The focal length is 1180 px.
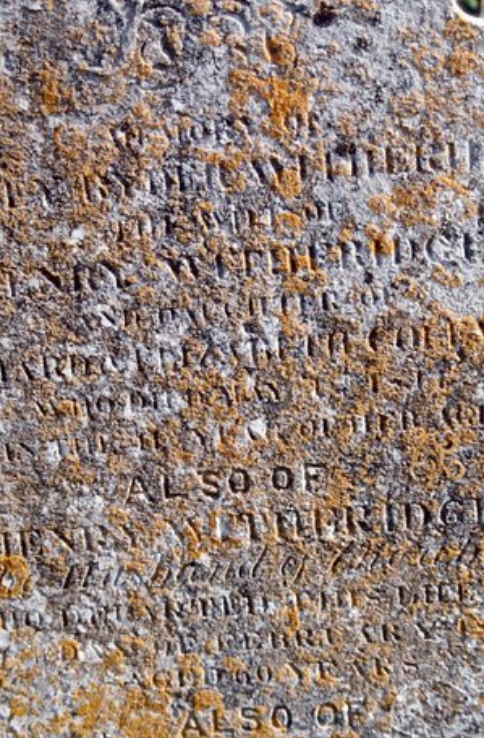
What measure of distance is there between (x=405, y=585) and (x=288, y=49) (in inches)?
45.9

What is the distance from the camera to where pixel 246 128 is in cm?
236

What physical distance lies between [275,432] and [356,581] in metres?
0.39

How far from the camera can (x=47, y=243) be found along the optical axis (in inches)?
94.8

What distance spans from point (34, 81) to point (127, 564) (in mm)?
1039

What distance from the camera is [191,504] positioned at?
257 centimetres

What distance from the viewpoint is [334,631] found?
8.66ft

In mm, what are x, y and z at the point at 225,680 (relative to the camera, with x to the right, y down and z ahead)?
(-37, 708, 2669)

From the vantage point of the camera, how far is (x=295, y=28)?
2.32 m

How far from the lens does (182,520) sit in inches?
101

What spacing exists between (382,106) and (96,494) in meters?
1.01

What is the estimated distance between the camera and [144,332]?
2.46 m

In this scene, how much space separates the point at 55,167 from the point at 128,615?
100cm

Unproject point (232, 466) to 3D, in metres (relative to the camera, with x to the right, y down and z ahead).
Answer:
(-0.02, 0.21, 2.54)

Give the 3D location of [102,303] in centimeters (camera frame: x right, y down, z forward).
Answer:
(-29, -13, 244)

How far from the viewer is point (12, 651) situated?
2.64 meters

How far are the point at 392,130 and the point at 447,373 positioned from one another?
0.52m

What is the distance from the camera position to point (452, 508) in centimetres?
257
